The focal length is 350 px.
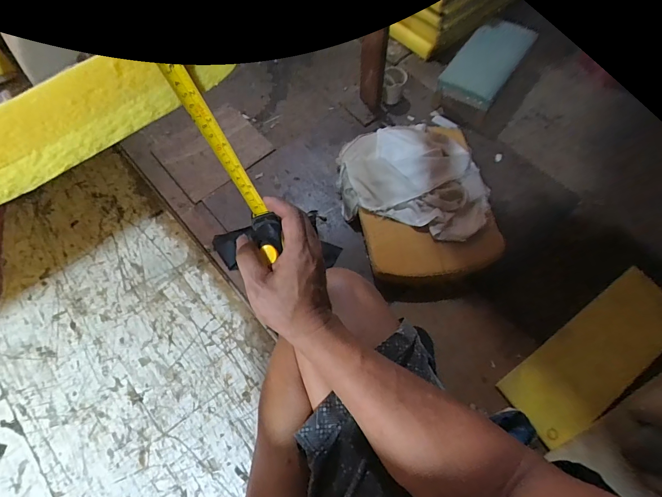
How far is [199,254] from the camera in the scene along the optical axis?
62.3cm

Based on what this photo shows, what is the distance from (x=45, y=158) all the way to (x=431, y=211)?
1.191m

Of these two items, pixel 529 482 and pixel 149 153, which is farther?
pixel 149 153

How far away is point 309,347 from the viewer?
13.51 inches

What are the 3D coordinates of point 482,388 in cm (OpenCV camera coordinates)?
(52.6, 48.7, 121.6)

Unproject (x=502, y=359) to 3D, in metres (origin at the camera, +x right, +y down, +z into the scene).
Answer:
(0.594, 0.385, 1.210)

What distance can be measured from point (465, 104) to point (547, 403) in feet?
4.111

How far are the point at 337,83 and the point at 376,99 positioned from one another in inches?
9.55

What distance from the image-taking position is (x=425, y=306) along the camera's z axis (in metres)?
1.267

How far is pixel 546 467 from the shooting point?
0.297 m

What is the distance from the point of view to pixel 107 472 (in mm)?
499

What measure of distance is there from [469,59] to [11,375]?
1.829 metres

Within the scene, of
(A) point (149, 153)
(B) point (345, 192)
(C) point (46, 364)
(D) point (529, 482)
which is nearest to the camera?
(D) point (529, 482)

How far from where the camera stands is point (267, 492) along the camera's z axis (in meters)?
0.374

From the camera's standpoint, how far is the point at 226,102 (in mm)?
1692

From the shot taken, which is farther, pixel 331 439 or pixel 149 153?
pixel 149 153

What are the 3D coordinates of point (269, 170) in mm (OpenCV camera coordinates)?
(-274, -351, 1565)

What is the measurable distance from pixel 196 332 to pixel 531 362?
1.158 metres

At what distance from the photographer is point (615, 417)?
1190 millimetres

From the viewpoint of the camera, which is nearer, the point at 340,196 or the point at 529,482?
the point at 529,482

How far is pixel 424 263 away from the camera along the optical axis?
1.277 metres

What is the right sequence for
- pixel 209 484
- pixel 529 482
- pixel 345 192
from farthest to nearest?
pixel 345 192 > pixel 209 484 > pixel 529 482

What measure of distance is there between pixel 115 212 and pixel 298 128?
1137 mm
